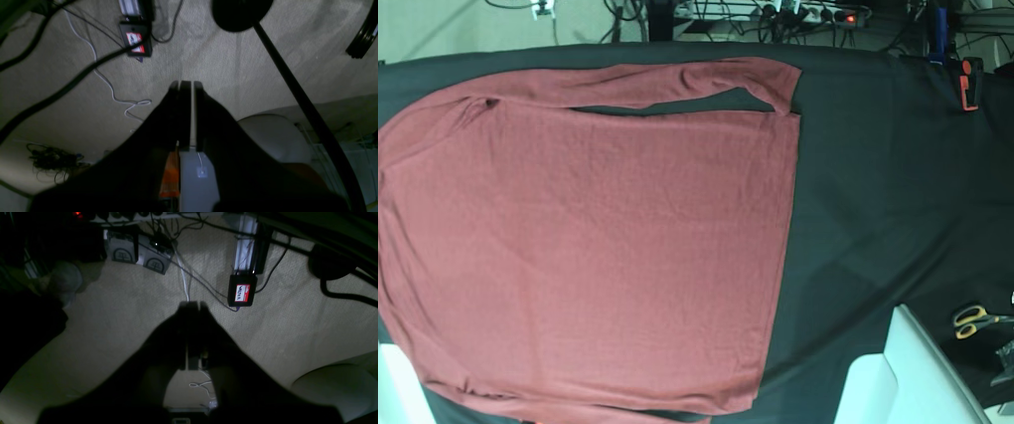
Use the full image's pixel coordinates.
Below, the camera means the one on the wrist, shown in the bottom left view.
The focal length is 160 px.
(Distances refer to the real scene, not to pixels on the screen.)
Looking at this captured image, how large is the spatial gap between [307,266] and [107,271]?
840mm

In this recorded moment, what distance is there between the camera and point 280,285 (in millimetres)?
707

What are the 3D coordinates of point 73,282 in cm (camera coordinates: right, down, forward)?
(-48.2, -14.9, 67.9)

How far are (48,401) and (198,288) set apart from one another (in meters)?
1.806

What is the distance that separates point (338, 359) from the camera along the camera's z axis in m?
0.978

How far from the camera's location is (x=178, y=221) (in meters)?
0.574

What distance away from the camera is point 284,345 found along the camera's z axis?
0.927 meters

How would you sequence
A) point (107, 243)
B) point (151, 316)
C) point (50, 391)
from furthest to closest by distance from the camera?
point (50, 391) > point (151, 316) > point (107, 243)

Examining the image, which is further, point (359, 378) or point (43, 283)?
point (359, 378)

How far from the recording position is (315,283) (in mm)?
694

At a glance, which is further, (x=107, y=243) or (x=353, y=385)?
(x=353, y=385)

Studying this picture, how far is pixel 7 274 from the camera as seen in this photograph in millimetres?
663

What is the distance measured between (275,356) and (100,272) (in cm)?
105.6

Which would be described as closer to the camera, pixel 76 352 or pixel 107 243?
pixel 107 243

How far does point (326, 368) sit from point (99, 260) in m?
1.423

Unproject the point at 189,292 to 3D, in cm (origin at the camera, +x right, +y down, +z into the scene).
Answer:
(0.2, -11.8, 74.7)

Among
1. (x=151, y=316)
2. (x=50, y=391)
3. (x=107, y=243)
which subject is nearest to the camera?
(x=107, y=243)

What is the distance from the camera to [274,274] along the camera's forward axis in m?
0.681

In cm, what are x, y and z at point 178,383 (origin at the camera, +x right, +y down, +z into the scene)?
(-7.9, 49.8, 122.4)

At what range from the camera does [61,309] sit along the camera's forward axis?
0.638 meters

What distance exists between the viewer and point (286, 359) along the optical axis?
994 millimetres

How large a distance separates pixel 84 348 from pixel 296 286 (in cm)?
122.3

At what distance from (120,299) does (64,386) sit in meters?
1.088
